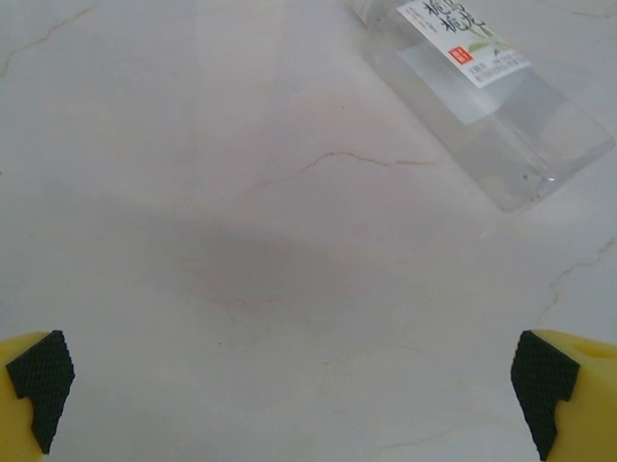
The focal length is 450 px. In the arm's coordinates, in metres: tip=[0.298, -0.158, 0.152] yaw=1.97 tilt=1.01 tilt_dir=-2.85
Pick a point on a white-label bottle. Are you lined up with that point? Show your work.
White-label bottle: pixel (482, 84)
Spot straight below the gripper: (239, 414)
Error right in the picture ≈ 0.132 m
Error up in the picture ≈ 0.174 m
Picture right, in the arm's axes = (cos(yaw), sin(yaw)) = (cos(1.97), sin(1.97)) = (-0.389, 0.921)
Picture up, in the arm's axes = (-sin(yaw), cos(yaw)) = (-0.921, -0.389)
Move = error right · picture right + error up · picture up = 0.132 · (-0.389, 0.921) + 0.174 · (-0.921, -0.389) = (-0.212, 0.054) m
New position = tip + move = (0.298, -0.158) + (-0.212, 0.054) = (0.086, -0.104) m
Distance to move = √((-0.212)² + 0.054²) = 0.219 m
Lined up (within 0.02 m)? 0.219 ≥ 0.02, so no
